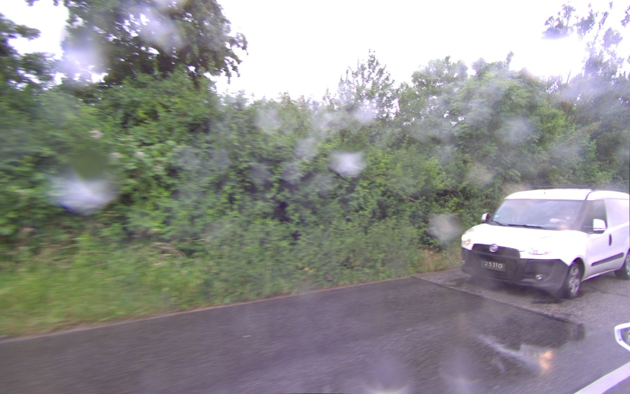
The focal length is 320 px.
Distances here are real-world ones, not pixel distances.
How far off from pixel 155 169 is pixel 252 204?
5.78 feet

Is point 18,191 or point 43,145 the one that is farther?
point 43,145

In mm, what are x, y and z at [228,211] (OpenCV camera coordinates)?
(-1537, 199, 5558)

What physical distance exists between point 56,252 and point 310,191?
4.11 metres

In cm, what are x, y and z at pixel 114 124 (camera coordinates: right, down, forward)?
(-410, -145, 651)

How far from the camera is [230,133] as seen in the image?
5675 millimetres

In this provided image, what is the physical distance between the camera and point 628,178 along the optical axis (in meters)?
20.9

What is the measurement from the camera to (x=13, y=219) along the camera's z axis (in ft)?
14.3

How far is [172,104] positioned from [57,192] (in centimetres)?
277

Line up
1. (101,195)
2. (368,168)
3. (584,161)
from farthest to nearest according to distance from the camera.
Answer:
(584,161), (368,168), (101,195)

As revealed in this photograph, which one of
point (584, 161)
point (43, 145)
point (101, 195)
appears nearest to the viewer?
point (43, 145)

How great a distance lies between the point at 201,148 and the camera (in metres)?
6.13

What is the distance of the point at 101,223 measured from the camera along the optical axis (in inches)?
195

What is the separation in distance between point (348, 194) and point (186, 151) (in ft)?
10.8

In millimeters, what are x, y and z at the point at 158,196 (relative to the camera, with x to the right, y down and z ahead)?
(-2633, -49, 5366)

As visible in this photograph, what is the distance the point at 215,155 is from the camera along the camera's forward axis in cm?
596

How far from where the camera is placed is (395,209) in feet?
24.0

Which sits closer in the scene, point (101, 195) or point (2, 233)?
point (2, 233)

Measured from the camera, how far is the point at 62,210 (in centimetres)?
481

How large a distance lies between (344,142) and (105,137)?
4853mm

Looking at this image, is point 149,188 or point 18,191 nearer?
point 18,191

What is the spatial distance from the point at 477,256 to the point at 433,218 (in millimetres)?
2324

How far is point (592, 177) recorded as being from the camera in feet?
54.8
